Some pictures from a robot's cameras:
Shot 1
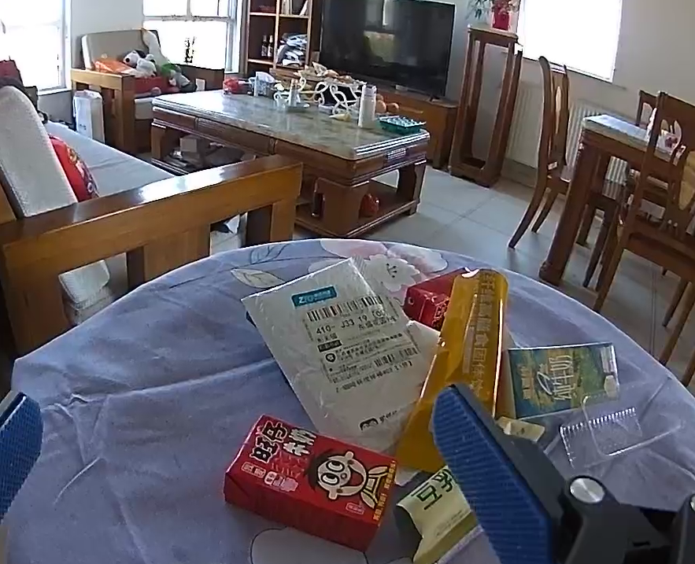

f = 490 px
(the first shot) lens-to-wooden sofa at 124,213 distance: 904 millimetres
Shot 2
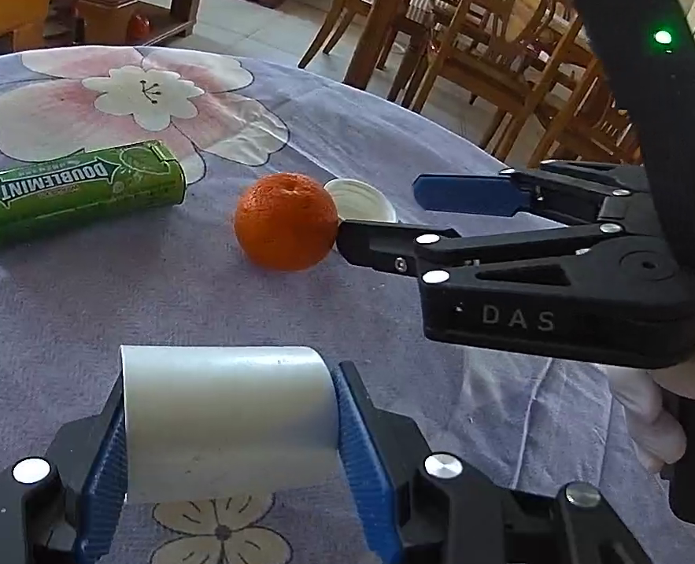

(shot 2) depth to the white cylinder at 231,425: 98 millimetres
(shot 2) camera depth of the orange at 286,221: 165 millimetres
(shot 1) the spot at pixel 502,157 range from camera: 3312 millimetres
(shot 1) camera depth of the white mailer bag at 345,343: 338 millimetres
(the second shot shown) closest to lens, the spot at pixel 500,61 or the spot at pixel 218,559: the spot at pixel 218,559
